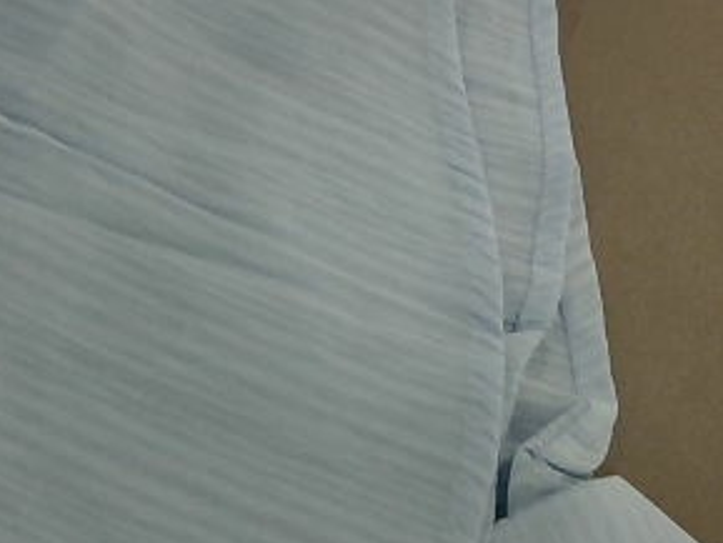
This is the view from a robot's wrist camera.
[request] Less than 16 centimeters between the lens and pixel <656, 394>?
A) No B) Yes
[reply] A
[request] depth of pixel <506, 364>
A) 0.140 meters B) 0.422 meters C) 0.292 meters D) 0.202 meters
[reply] C
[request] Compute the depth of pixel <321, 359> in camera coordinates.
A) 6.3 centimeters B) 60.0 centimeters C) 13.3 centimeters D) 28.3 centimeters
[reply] D
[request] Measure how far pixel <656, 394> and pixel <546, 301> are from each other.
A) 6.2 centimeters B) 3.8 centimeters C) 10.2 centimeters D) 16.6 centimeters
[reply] B
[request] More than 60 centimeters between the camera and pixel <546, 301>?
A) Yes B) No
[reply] B
